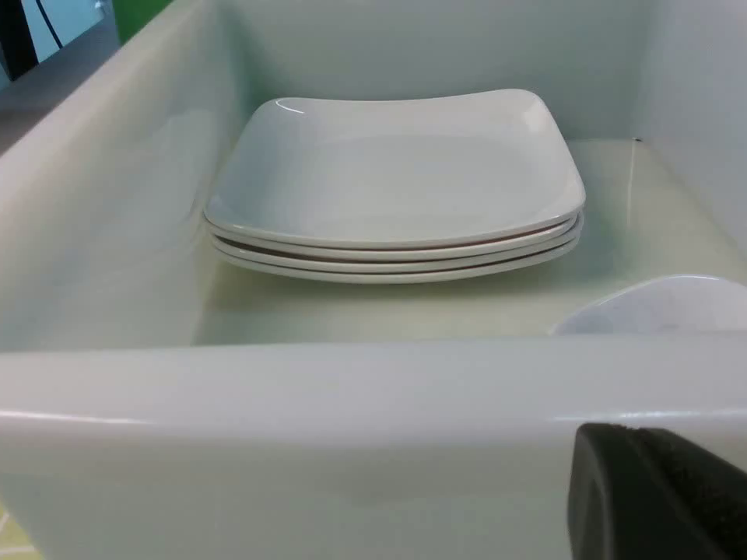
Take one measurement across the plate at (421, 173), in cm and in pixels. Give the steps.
Real span ≈ 23.3 cm
Edges: (219, 178), (574, 164)
Span in pixels = sqrt((574 - 219)^2 + (178 - 164)^2) = 355 px
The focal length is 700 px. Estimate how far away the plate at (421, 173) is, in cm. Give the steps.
Distance = focal length * real span / span in pixels = 700 * 23.3 / 355 = 45.9 cm
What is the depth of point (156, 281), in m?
0.365
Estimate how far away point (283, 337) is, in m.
0.402
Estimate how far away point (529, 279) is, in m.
0.438
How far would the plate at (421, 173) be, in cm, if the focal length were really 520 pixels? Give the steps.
Distance = focal length * real span / span in pixels = 520 * 23.3 / 355 = 34.1 cm
